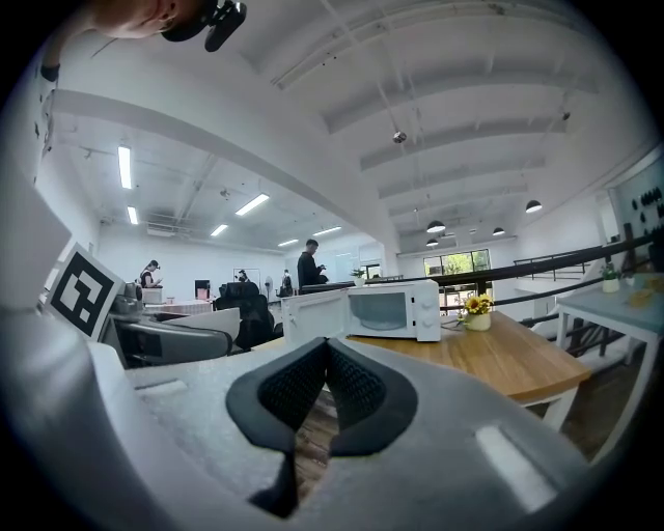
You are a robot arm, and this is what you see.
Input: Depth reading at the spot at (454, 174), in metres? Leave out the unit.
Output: 3.12
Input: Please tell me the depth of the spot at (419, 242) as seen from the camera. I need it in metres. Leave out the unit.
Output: 5.50
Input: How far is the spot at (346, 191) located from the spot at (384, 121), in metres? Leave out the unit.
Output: 1.46
